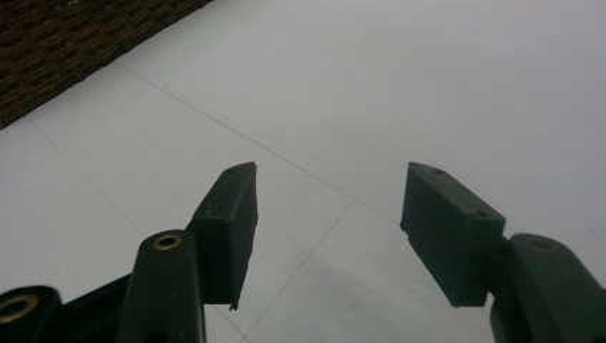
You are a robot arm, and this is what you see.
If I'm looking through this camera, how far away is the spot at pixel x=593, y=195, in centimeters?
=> 16.0
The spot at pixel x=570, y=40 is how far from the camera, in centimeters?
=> 23.5
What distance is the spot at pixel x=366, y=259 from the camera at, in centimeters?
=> 15.8
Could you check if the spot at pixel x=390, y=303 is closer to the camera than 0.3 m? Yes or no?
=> Yes
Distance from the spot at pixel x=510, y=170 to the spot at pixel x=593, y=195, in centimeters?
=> 3.8
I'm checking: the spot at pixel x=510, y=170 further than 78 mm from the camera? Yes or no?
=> Yes
